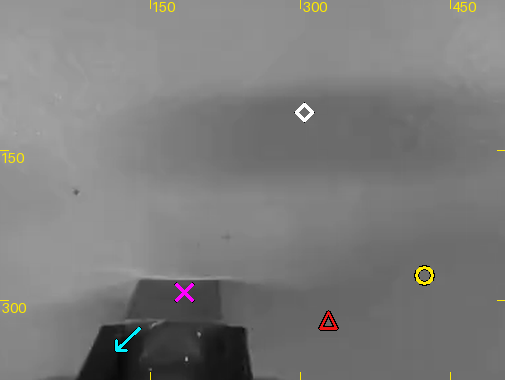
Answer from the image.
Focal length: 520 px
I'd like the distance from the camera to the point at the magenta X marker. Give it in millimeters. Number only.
171
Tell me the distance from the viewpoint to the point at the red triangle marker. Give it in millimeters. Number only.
189
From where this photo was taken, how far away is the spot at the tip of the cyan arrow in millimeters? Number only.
131
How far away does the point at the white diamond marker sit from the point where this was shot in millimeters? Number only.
178
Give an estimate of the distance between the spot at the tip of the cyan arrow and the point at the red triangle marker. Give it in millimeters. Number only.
85
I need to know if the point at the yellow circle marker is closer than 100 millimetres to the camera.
No.
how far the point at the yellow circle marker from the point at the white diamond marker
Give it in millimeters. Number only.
72
